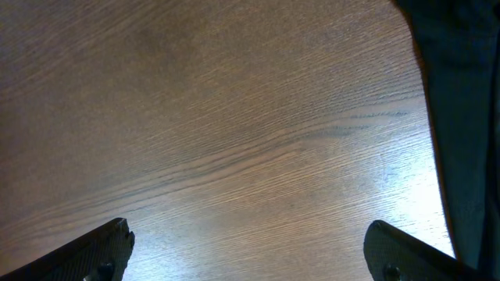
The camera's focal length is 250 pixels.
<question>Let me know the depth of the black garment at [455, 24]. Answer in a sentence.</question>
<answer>From the lens, the black garment at [455, 24] is about 0.20m away.</answer>
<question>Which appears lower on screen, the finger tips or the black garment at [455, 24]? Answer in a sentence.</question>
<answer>The finger tips are lower in the photo.</answer>
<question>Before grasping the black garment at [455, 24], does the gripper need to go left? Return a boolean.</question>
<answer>False</answer>
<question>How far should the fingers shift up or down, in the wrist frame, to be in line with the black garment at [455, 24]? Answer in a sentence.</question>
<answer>Relative to where the jaws point in the wrist view, the black garment at [455, 24] is 0.07m up.</answer>
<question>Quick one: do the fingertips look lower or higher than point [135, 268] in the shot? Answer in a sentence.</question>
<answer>In the shot, the fingertips appear higher than point [135, 268].</answer>
